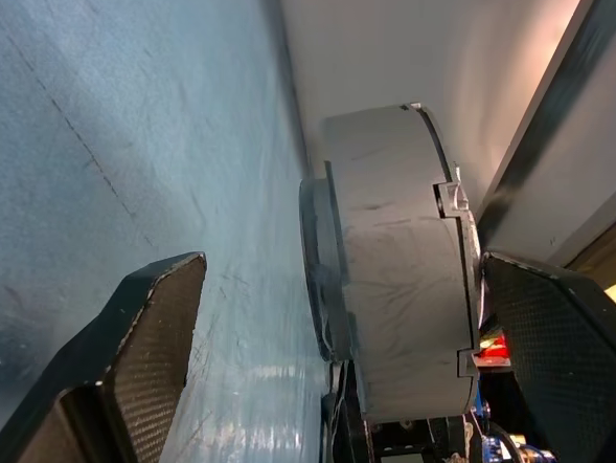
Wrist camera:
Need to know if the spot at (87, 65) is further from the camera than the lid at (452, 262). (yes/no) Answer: Yes
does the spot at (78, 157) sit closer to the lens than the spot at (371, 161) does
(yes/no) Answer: No
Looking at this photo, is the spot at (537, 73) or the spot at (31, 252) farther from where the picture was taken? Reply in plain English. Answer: The spot at (537, 73), by depth.
